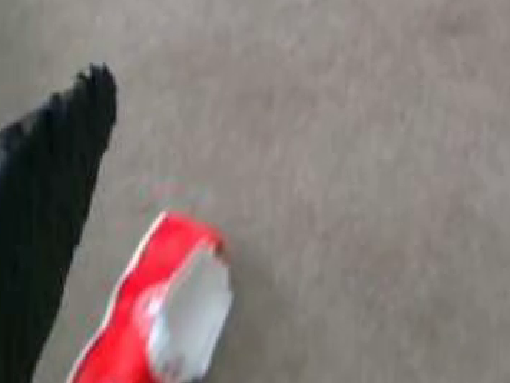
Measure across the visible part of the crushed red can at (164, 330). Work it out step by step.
Actual size ≈ 10.4 cm
Endpoints: (108, 301), (212, 355)
Size in the image = √((212 - 108)² + (355 - 301)²) = 117 px
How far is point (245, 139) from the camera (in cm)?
78.5
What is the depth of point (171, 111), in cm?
80.3
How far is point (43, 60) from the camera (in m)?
0.843
